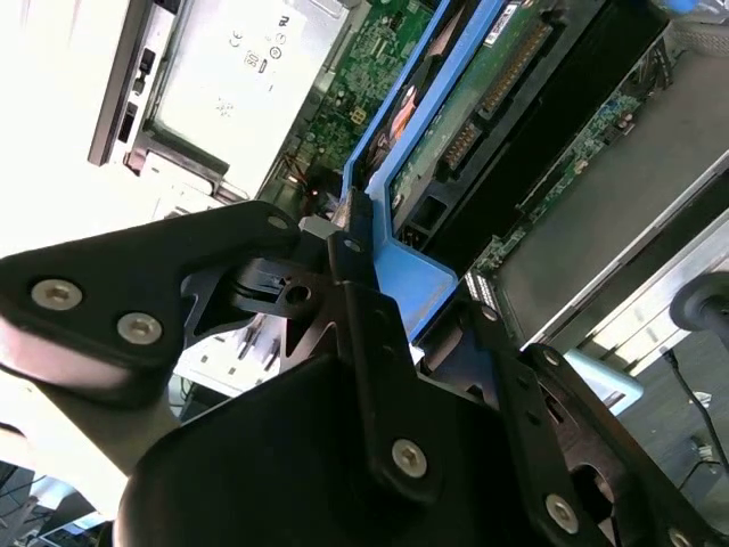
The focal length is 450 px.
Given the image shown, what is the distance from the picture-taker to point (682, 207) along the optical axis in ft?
0.93

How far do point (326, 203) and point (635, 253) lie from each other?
0.22 meters

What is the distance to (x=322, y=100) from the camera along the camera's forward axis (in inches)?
15.91

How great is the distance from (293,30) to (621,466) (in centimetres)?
25.2

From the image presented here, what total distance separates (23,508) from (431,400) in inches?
110.51

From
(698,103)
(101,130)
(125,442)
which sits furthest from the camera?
(698,103)

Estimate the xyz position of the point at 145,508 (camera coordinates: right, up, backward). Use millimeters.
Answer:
(-26, -28, -52)

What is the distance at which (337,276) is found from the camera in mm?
107

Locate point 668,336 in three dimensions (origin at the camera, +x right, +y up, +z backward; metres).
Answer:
(0.378, -0.083, -0.554)

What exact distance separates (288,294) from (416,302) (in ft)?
0.14

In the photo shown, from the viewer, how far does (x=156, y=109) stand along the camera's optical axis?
0.901 feet

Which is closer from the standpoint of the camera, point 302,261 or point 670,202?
point 302,261

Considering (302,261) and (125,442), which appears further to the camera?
(302,261)

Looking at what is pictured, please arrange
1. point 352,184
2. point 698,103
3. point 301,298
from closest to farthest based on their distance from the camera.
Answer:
point 301,298, point 352,184, point 698,103

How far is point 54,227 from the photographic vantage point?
50.3 cm

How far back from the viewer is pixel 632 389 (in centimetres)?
55.9

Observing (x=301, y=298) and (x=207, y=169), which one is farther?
(x=207, y=169)

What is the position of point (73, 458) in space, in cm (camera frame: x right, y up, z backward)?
(-4.3, -2.8, -6.7)

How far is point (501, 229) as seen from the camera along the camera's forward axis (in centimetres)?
13.2

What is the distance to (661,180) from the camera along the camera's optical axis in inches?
12.32

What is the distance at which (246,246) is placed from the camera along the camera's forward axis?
0.10 meters

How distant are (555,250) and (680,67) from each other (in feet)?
0.59

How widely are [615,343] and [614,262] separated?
0.31 metres
